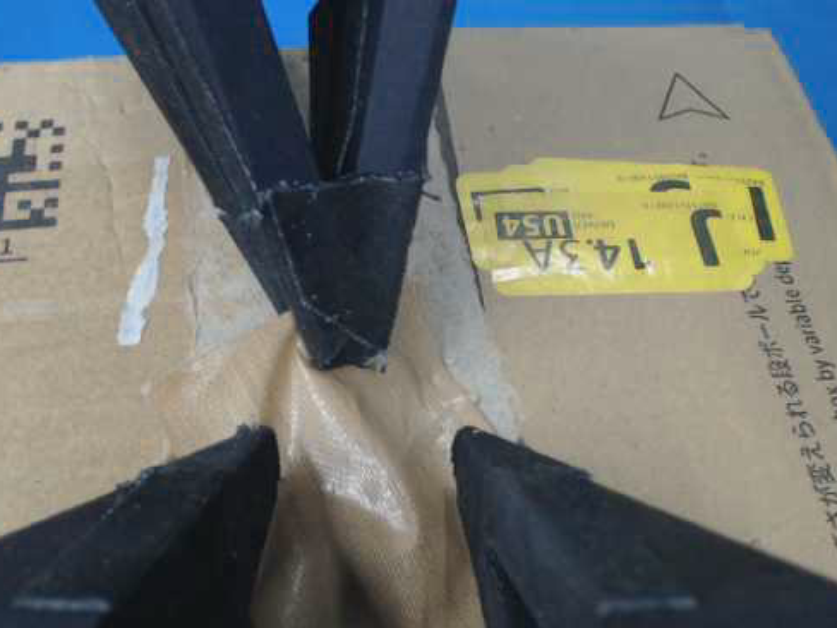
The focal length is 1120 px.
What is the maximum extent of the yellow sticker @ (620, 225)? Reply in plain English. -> The actual length of the yellow sticker @ (620, 225) is close to 6.3 cm.
